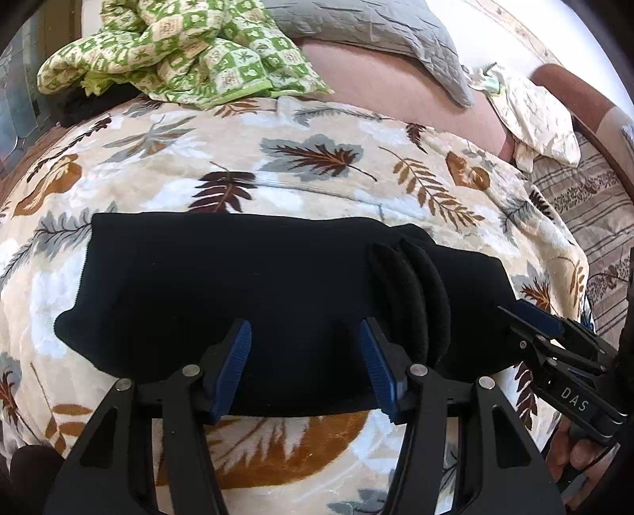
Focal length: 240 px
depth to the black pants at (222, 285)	143mm.
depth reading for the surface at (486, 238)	269mm.
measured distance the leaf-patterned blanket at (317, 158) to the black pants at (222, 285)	226mm.
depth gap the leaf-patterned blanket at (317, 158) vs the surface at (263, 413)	179mm.
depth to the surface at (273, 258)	158mm.
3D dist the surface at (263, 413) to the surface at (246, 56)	502mm.
